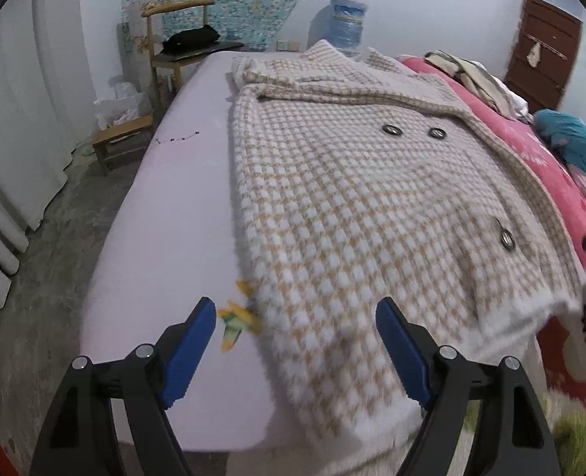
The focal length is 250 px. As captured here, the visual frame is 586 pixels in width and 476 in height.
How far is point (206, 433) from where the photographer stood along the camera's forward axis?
10.8cm

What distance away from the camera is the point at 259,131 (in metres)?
0.253

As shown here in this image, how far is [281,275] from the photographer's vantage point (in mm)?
154

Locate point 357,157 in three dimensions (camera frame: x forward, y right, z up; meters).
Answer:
(0.227, 0.062, 0.078)

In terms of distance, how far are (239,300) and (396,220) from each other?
0.410 feet

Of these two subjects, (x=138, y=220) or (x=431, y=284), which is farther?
(x=138, y=220)

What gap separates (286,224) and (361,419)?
5.47 inches

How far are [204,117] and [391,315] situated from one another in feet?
1.015

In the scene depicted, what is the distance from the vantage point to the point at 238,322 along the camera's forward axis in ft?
0.494

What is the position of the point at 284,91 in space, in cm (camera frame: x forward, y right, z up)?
(30.5, -1.2, 20.5)

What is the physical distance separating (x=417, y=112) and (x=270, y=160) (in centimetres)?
27.4

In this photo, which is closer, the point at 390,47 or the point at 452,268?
the point at 452,268

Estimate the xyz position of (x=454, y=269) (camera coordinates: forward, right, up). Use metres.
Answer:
(0.158, 0.121, -0.023)

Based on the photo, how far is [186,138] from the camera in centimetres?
25.3

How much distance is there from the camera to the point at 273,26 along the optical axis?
50.53 inches

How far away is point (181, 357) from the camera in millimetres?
73

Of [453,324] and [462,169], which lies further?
[462,169]

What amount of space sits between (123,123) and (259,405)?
1240mm

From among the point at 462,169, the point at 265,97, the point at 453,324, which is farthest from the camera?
the point at 265,97

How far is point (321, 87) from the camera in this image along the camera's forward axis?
310 millimetres

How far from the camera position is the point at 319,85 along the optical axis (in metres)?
0.310

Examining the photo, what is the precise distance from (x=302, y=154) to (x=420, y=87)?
1.165 ft

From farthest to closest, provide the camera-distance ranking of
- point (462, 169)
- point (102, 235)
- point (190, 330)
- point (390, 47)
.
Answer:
1. point (390, 47)
2. point (102, 235)
3. point (462, 169)
4. point (190, 330)
